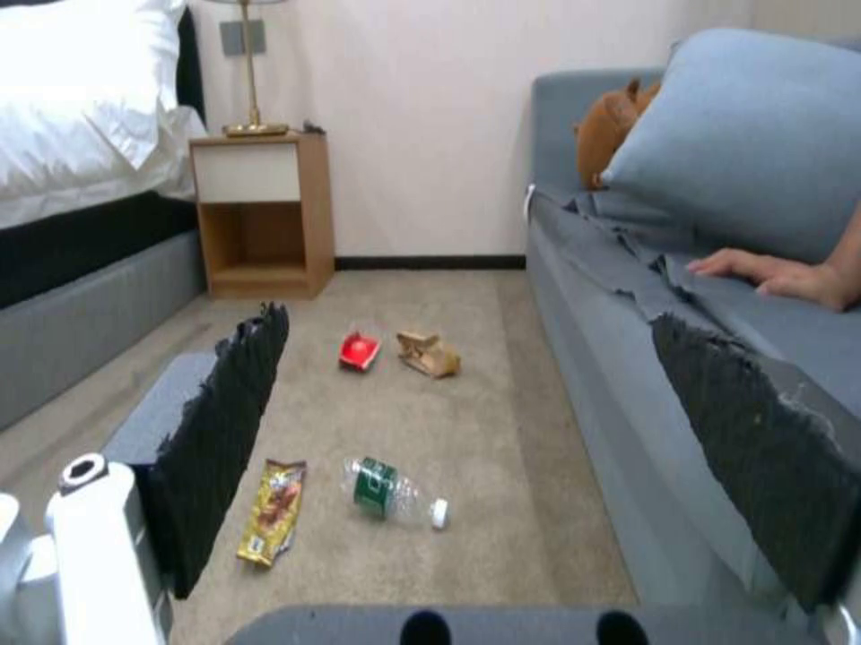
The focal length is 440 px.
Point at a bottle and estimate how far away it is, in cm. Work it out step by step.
Location: (375, 485)
Endpoints: (344, 468), (445, 525)
Apparent size = sqrt((445 - 344)^2 + (525 - 468)^2) = 116 px
Actual size ≈ 17.7 cm
Distance from the camera = focal length * actual size / apparent size = 440 * 17.7 / 116 = 67.1 cm
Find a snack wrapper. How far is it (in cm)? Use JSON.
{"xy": [270, 527], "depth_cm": 69.6}
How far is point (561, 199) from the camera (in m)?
1.12
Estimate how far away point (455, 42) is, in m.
1.66
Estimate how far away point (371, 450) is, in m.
0.87
